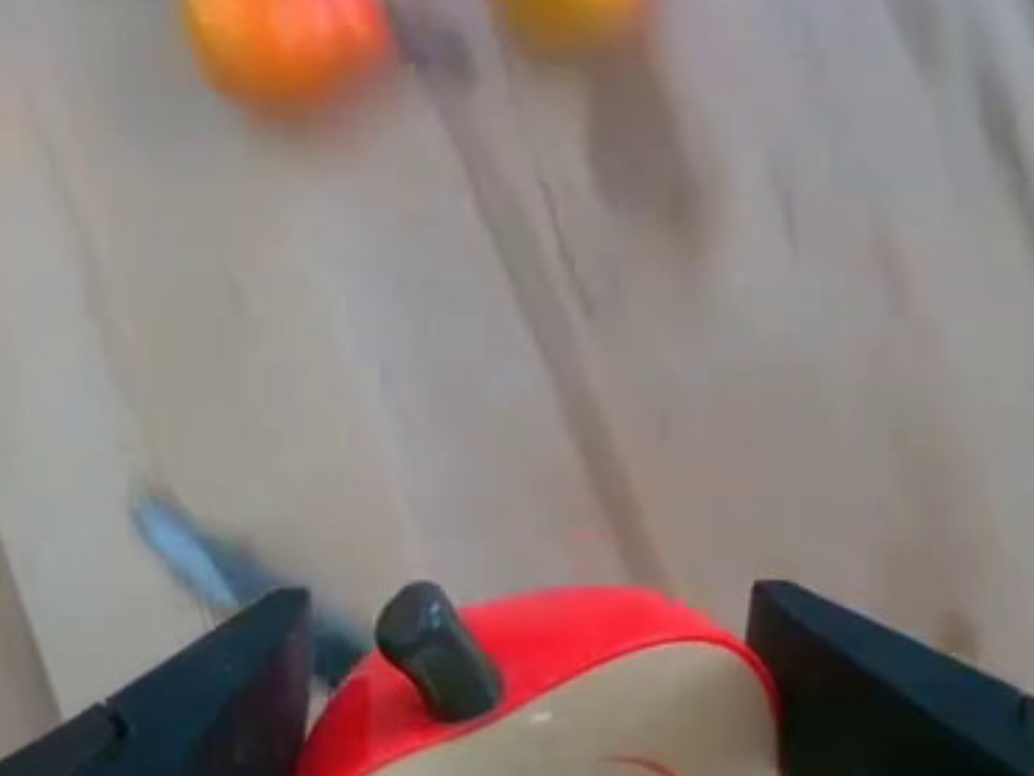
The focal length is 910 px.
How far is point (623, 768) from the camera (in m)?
0.087
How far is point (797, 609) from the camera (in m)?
0.096
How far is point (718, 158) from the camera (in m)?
0.158
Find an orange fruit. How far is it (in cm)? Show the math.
Pixel: (287, 26)
Edges: (189, 33), (388, 33)
Span in the image = 388 - 189 = 199 px
True span ~ 3.5 cm
Distance = focal length * true span / span in the image = 910 * 3.5 / 199 = 16.0 cm
